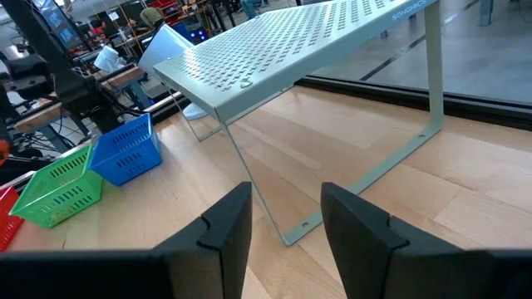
Must the end effector translate rightward to align with the green basket at column 63, row 188?
no

Please estimate how far the green basket at column 63, row 188 lies ahead of the gripper tips along its pointing axis. In metres, please. Roughly is fine.
0.27 meters along the approach axis.

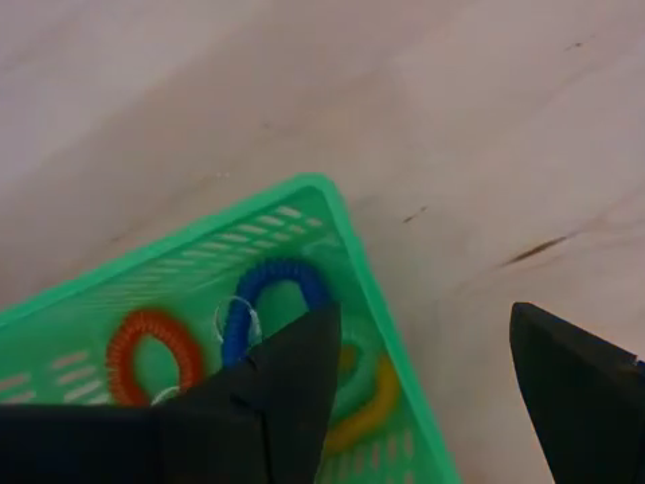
Must the end effector translate rightward to align with the green basket at column 28, row 354?
no

Please estimate how far the green basket at column 28, row 354 lies ahead of the gripper tips along its pointing axis. In metres, please. Roughly is fine.
0.04 meters along the approach axis.

